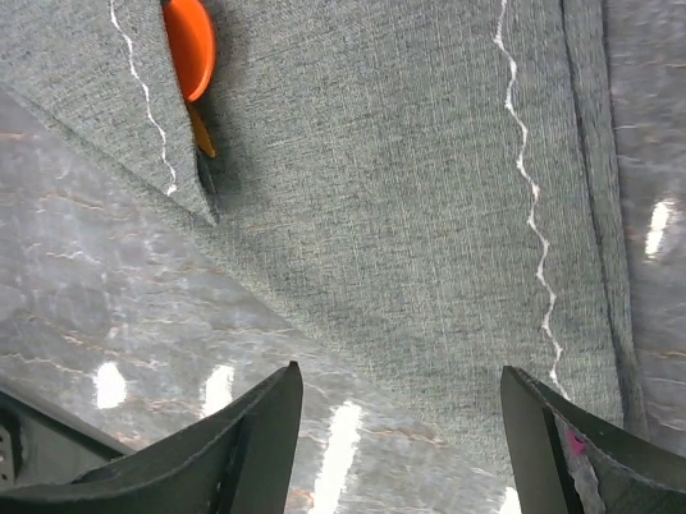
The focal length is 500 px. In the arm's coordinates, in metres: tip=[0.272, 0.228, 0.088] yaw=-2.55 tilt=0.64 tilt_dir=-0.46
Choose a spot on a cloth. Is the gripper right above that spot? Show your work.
Cloth: at (414, 169)
Spot straight below the gripper: (464, 302)
Offset right in the picture ≈ -0.022 m
Offset up in the picture ≈ 0.056 m
Picture right, in the arm's axes = (cos(yaw), sin(yaw)) = (cos(-2.55), sin(-2.55)) = (-0.830, -0.558)
Picture up, in the arm's axes = (-sin(yaw), cos(yaw)) = (0.558, -0.830)
Move = offset right × picture right + offset up × picture up = -0.022 × (-0.830, -0.558) + 0.056 × (0.558, -0.830) = (0.050, -0.034) m
New position = tip + move = (0.272, 0.228) + (0.050, -0.034) = (0.322, 0.194) m
Distance to move = √(0.050² + (-0.034)²) = 0.060 m
Lined up (within 0.02 m)? 0.060 ≥ 0.02, so no
